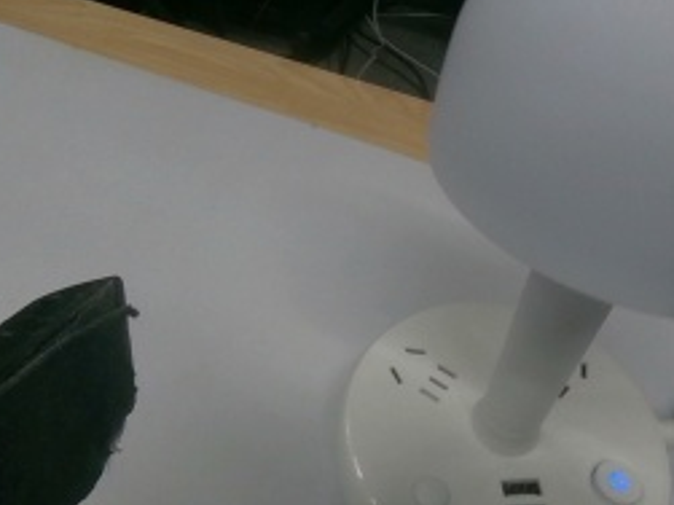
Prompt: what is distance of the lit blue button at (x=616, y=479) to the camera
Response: 18.9 centimeters

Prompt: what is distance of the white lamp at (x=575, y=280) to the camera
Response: 10.1 centimeters

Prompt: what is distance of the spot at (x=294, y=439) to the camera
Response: 23.1 centimeters

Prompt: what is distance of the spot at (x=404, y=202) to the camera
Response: 33.2 centimeters

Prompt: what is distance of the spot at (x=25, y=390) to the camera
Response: 6.4 centimeters

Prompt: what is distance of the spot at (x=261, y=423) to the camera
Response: 23.6 centimeters

